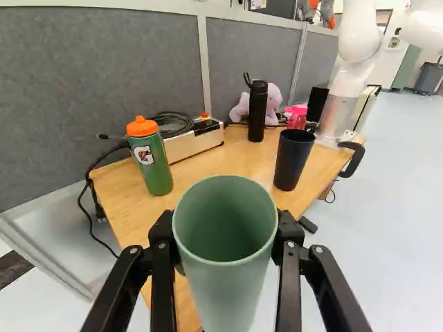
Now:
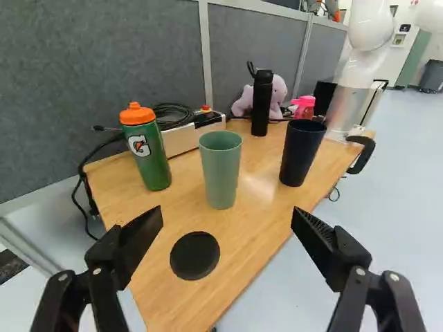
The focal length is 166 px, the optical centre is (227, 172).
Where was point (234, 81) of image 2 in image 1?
[232, 87]
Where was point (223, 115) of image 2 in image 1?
[221, 123]
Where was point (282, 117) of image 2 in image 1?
[278, 123]
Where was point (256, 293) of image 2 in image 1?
hidden
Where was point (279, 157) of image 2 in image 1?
[274, 162]
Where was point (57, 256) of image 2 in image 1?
[62, 258]
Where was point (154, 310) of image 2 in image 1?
hidden
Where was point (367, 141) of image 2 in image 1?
[358, 147]
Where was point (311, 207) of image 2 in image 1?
[302, 210]
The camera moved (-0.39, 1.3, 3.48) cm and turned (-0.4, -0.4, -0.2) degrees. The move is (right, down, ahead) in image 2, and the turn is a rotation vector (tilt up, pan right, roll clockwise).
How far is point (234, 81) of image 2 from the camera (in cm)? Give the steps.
Same point in image 1: (232, 87)
Lens distortion: small
Corrected for the turn = (232, 87) rotated by (0.4, 0.4, 0.2) degrees = (233, 86)
Disparity in y = 86 - 81 = 5 px, too small to triangulate
Depth ≈ 85.2 cm
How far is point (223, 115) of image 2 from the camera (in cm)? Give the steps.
Same point in image 1: (221, 123)
Lens distortion: small
Corrected for the turn = (221, 123) rotated by (0.4, 0.4, 0.2) degrees = (222, 122)
Disparity in y = 122 - 115 = 7 px, too small to triangulate
Depth ≈ 63.4 cm
